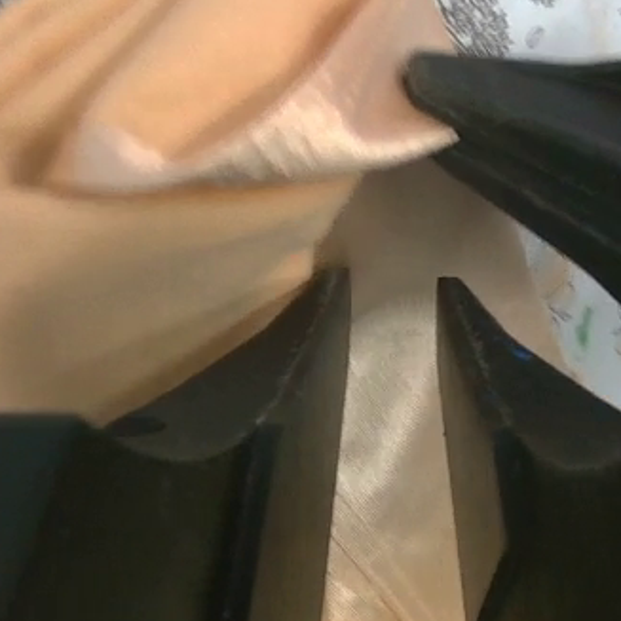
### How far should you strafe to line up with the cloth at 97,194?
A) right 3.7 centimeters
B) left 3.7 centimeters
B

